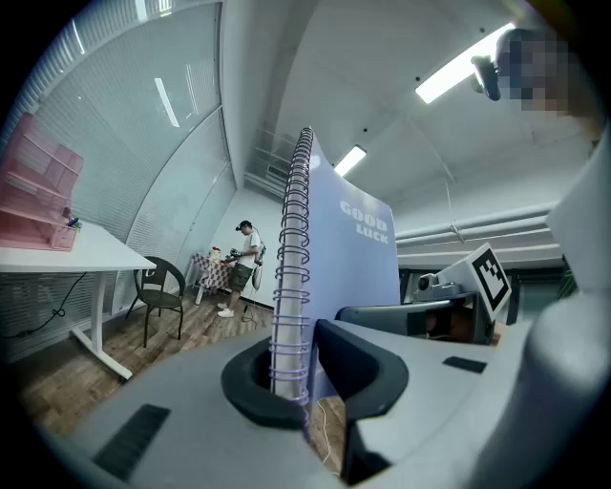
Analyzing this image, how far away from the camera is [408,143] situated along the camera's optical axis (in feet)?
5.46

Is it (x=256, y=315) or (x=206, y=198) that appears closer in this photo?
(x=206, y=198)

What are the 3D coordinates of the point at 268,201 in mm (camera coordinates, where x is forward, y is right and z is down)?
(3435, -978, -1138)

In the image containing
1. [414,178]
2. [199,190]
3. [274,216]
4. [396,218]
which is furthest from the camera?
[274,216]

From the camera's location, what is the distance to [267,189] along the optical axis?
3229mm

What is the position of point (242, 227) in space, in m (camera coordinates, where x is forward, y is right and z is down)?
(2.369, -1.130, -0.328)

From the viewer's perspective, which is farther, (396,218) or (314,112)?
(396,218)

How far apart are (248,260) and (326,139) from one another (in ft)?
8.26

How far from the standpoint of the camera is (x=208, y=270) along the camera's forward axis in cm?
191.0

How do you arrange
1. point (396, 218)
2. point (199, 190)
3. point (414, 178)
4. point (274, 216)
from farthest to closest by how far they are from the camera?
1. point (274, 216)
2. point (396, 218)
3. point (414, 178)
4. point (199, 190)

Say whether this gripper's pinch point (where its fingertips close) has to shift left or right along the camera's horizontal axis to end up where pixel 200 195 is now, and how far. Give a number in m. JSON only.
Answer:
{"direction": "left", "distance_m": 1.548}

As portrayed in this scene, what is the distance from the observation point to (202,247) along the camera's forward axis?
2481 mm

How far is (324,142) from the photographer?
2.31 metres

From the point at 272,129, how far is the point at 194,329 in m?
3.43

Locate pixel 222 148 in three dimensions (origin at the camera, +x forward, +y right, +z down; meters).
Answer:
(1.672, -1.231, -1.423)

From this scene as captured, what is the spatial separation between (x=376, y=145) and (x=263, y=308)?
3959 mm

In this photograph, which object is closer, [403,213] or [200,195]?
[200,195]

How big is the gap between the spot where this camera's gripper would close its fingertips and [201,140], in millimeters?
2013

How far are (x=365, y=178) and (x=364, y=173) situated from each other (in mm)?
115

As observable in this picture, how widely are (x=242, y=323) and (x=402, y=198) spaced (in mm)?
3771

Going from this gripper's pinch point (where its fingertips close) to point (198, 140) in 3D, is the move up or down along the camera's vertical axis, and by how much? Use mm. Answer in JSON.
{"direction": "up", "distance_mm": 1191}

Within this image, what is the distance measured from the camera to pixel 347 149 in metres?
2.28

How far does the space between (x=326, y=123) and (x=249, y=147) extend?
1537 mm

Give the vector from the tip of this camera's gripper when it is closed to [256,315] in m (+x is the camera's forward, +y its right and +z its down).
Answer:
(2.449, -1.011, 1.291)

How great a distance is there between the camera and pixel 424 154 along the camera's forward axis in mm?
1672

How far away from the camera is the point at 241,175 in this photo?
276.8 cm

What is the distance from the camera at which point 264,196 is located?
3411 mm
